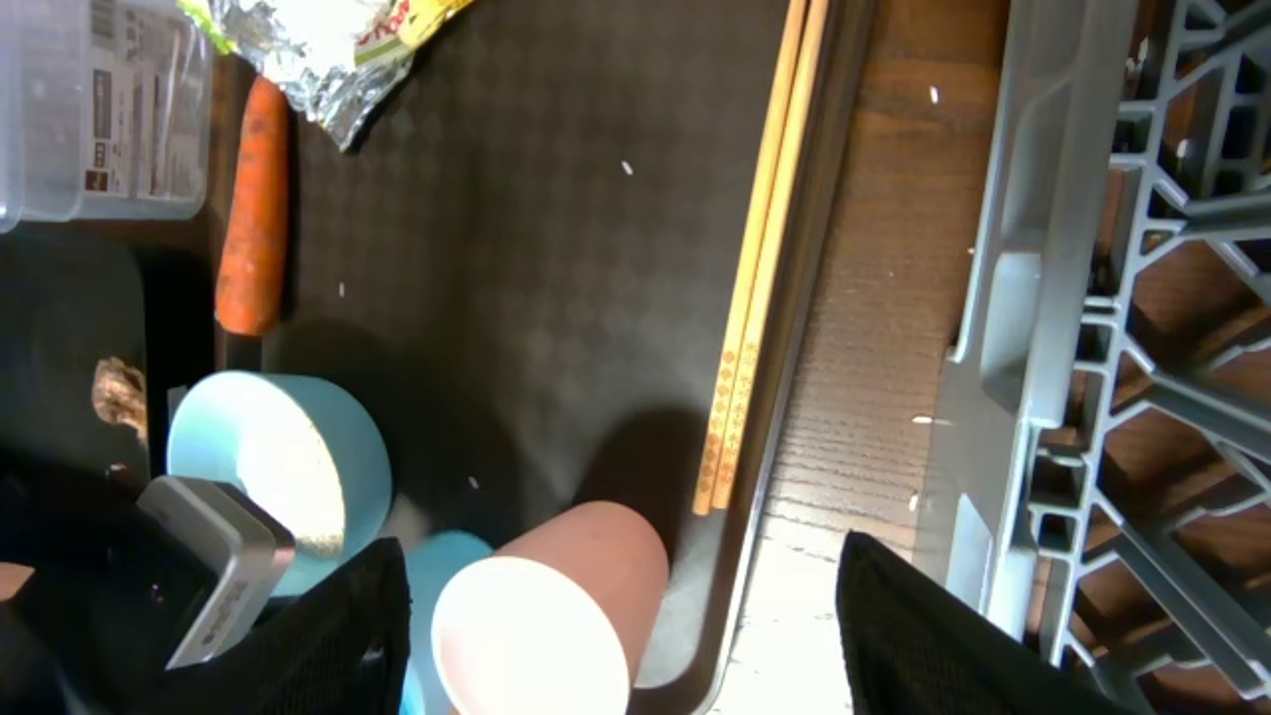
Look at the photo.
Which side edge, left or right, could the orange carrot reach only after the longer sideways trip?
Right.
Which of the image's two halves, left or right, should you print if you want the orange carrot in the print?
Left.
